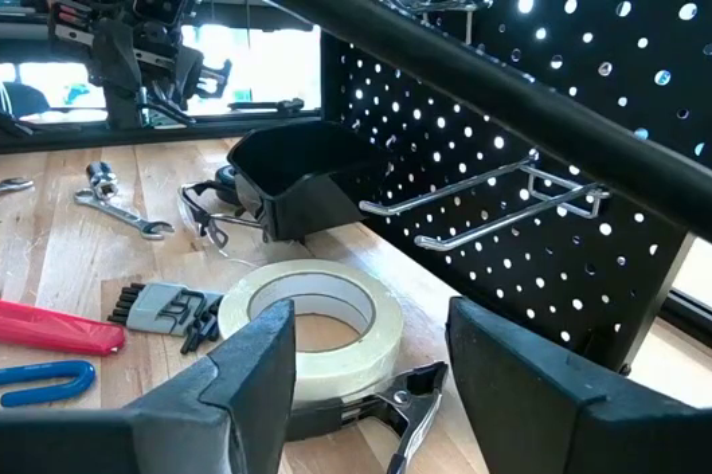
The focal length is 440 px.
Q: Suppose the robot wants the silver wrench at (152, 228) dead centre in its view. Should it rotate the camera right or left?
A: left
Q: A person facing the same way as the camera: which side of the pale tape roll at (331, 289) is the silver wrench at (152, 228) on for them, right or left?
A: left
